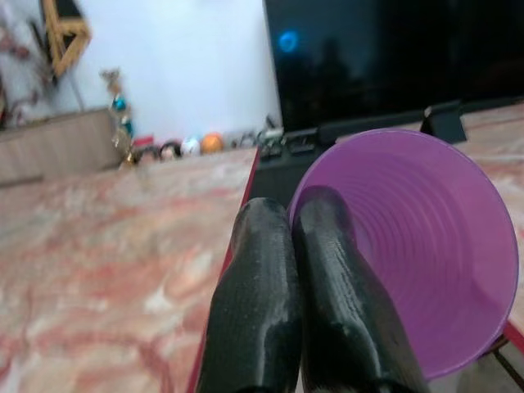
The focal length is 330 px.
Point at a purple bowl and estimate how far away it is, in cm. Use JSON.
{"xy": [435, 233], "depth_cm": 12.8}
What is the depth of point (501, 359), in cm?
94.9
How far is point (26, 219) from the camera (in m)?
0.72
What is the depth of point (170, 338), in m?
0.30
